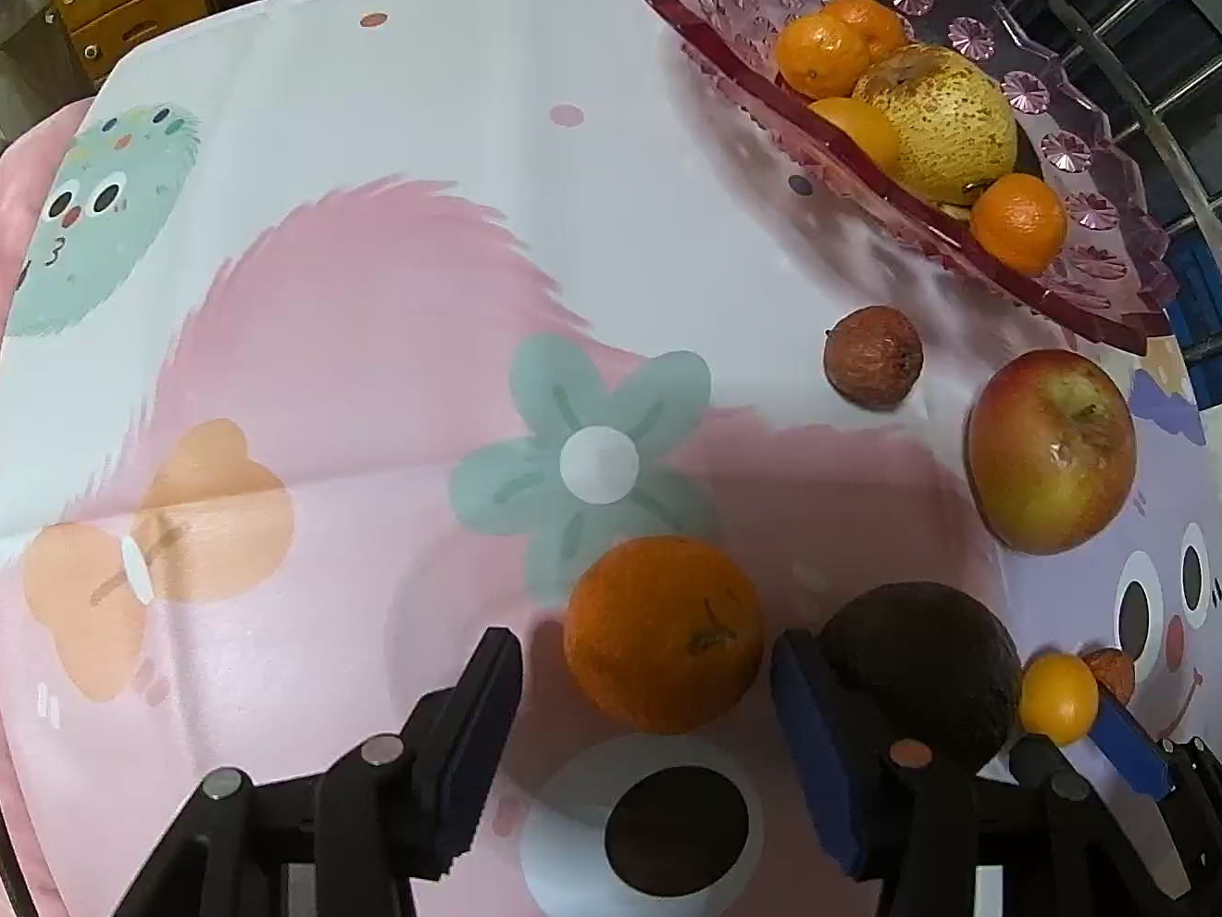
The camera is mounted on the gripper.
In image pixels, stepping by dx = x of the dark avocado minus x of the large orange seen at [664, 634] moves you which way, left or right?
Right.
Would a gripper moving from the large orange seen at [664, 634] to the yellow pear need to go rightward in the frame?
Yes.
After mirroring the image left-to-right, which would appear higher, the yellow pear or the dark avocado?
The yellow pear.
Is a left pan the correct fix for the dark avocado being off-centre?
No.
